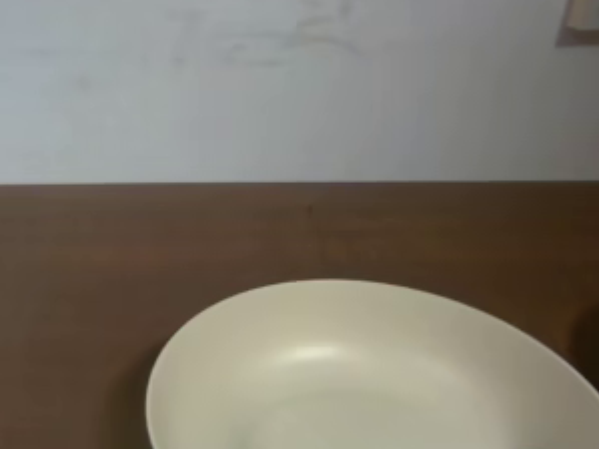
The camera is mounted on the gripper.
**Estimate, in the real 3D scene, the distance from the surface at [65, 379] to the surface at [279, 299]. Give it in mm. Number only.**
132

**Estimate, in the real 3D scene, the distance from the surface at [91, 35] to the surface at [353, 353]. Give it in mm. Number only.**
356

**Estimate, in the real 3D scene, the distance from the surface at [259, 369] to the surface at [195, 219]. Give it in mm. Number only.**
218

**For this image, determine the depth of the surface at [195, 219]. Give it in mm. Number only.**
550

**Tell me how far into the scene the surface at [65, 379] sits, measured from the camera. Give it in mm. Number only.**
354

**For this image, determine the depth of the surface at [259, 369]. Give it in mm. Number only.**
360

